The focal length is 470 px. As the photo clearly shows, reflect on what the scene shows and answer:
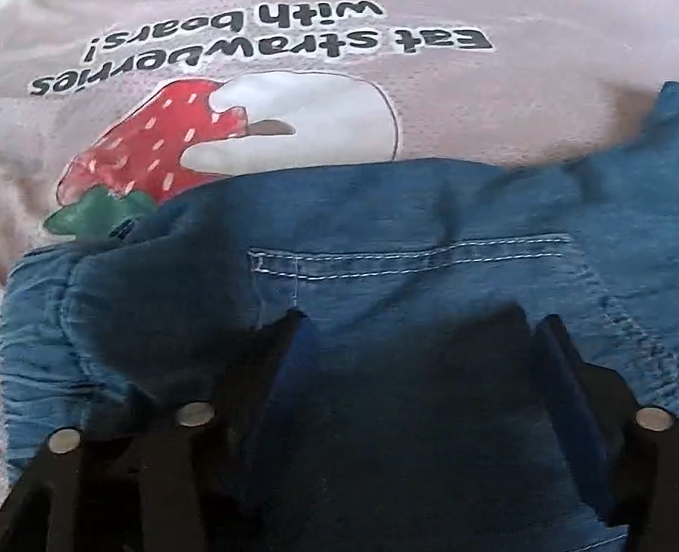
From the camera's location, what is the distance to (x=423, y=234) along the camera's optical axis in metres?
0.132

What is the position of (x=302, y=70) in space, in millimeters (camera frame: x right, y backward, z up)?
(-21, -218, 101)

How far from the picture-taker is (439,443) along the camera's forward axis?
0.101 metres

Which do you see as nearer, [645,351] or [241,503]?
[241,503]

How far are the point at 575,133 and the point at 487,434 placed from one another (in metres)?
0.151

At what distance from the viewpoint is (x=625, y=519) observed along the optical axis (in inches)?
2.28

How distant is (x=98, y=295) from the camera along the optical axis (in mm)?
116

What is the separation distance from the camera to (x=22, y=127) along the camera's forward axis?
0.204 m

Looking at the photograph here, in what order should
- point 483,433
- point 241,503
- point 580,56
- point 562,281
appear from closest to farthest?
point 241,503 < point 483,433 < point 562,281 < point 580,56

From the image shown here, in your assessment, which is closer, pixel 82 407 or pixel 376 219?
pixel 82 407

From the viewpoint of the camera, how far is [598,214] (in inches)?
5.34

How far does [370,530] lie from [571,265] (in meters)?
0.092

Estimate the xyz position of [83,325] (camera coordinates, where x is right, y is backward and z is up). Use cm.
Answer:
(-6.8, -11.2, -1.5)

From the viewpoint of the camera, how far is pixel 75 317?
11.2 centimetres

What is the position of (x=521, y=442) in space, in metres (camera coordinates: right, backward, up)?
(0.041, -0.099, -0.040)

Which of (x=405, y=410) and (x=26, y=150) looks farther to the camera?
(x=26, y=150)

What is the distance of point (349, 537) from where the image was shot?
90 mm

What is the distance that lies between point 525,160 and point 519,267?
74 mm

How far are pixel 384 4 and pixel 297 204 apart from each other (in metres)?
0.186

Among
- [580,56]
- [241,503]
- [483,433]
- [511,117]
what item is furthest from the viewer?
[580,56]

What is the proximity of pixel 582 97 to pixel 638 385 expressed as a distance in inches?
6.34

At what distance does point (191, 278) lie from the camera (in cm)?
12.0

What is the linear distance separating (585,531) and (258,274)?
104 mm
